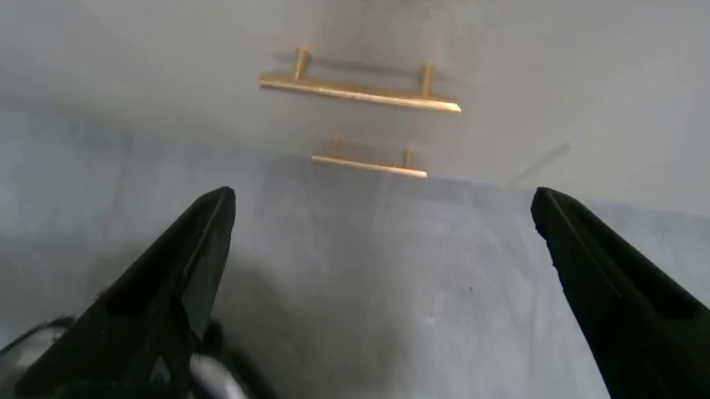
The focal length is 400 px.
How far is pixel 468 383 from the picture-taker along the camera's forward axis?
60.3 cm

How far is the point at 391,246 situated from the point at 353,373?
219 millimetres

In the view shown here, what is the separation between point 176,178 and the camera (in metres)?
0.699

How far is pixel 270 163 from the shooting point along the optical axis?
68.2cm

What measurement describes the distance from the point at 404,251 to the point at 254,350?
305mm

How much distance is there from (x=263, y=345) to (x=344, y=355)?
0.453 feet

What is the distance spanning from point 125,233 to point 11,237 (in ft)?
0.744

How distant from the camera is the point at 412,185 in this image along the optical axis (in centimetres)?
64.6

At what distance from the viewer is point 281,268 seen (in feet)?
2.176

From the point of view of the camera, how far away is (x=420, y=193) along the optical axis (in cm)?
64.3

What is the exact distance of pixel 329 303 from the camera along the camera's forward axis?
0.658 meters

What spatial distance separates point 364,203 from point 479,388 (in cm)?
33.4

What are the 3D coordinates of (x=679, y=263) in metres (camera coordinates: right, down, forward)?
(0.474, 0.093, 0.577)

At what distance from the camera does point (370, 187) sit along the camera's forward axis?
654mm

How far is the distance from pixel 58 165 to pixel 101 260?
19.3cm

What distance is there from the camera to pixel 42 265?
721 millimetres

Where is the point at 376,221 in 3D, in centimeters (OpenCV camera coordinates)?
(3.4, 3.6, 64.6)

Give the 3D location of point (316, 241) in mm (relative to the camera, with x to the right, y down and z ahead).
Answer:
(-63, 68, 657)
